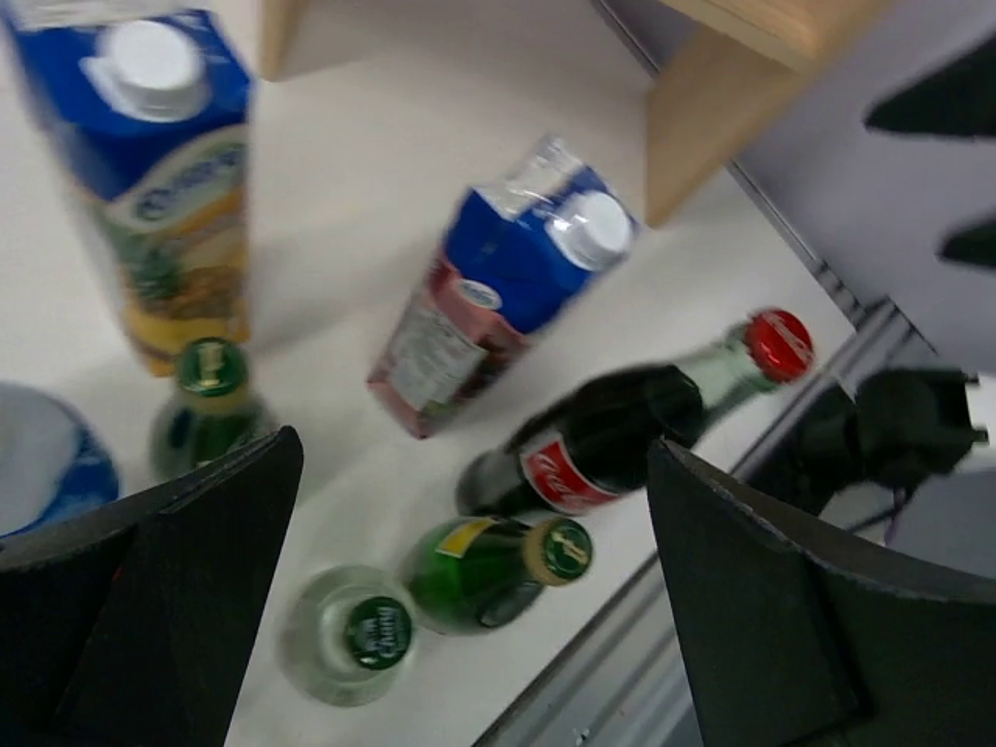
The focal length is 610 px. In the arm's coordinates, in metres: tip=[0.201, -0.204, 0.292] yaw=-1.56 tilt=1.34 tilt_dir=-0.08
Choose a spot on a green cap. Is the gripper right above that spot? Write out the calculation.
Green cap: at (378, 623)
Spot straight below the gripper: (323, 581)
Offset right in the image ~ 0.005 m
Offset up in the image ~ -0.033 m
Image right, in the arm's axes = (cos(yaw), sin(yaw)) = (cos(-1.56), sin(-1.56)) = (0.011, -1.000)
Image up, in the arm's axes = (-sin(yaw), cos(yaw)) = (1.000, 0.011)
Move = offset right * image right + offset up * image up = 0.005 * (0.011, -1.000) + (-0.033) * (1.000, 0.011) = (-0.033, -0.005) m
Target = tip + move = (0.201, -0.204) + (-0.033, -0.005) = (0.168, -0.209) m
Distance to move = sqrt((-0.033)**2 + (-0.005)**2) = 0.033 m
Lined up (within 0.02 m)? 0.033 >= 0.02, so no
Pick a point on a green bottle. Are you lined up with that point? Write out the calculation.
Green bottle: at (478, 571)
Spot straight below the gripper: (323, 581)
Offset right in the image ~ 0.061 m
Offset up in the image ~ -0.006 m
Image right, in the arm's axes = (cos(yaw), sin(yaw)) = (cos(-1.56), sin(-1.56)) = (0.011, -1.000)
Image up, in the arm's axes = (-sin(yaw), cos(yaw)) = (1.000, 0.011)
Move = offset right * image right + offset up * image up = 0.061 * (0.011, -1.000) + (-0.006) * (1.000, 0.011) = (-0.005, -0.061) m
Target = tip + move = (0.201, -0.204) + (-0.005, -0.061) = (0.196, -0.265) m
Distance to move = sqrt((-0.005)**2 + (-0.061)**2) = 0.061 m
Lined up (within 0.02 m)? 0.061 >= 0.02, so no
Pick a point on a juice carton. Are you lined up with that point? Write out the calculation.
Juice carton: at (136, 86)
Spot straight below the gripper: (323, 581)
Offset right in the image ~ -0.110 m
Offset up in the image ~ 0.127 m
Image right, in the arm's axes = (cos(yaw), sin(yaw)) = (cos(-1.56), sin(-1.56)) = (0.011, -1.000)
Image up, in the arm's axes = (-sin(yaw), cos(yaw)) = (1.000, 0.011)
Move = offset right * image right + offset up * image up = -0.110 * (0.011, -1.000) + 0.127 * (1.000, 0.011) = (0.126, 0.111) m
Target = tip + move = (0.201, -0.204) + (0.126, 0.111) = (0.327, -0.093) m
Distance to move = sqrt(0.126**2 + 0.111**2) = 0.168 m
Lined up (within 0.02 m)? 0.168 >= 0.02, so no
